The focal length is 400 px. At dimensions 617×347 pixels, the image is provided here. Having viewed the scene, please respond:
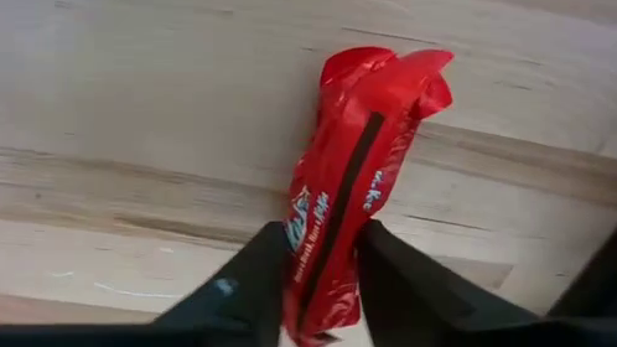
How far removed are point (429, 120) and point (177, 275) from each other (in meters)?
0.092

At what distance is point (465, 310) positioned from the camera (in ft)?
0.208

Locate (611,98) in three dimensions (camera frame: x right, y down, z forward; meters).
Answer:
(0.078, -0.019, 0.106)

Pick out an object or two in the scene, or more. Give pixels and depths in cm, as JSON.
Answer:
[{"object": "red candy bar", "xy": [367, 139], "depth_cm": 8.5}, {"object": "wrapper", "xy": [323, 218], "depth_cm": 9.3}]

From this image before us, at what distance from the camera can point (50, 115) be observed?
10.1 cm

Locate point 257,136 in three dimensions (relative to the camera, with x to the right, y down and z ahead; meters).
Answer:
(-0.014, -0.010, 0.107)

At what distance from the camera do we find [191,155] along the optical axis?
0.109m

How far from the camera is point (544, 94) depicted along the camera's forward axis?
4.13 inches

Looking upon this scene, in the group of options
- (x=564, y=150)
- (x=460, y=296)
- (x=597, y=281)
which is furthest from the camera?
(x=597, y=281)

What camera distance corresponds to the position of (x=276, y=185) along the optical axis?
4.54 inches

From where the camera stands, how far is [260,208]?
0.119m

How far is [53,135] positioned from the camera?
0.104 m

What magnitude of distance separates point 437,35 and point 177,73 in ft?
0.206

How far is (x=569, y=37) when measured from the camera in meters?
0.098

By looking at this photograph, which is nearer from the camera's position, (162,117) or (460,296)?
(460,296)

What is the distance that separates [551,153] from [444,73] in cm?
4.1

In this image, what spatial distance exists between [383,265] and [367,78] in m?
0.039

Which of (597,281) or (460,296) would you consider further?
(597,281)
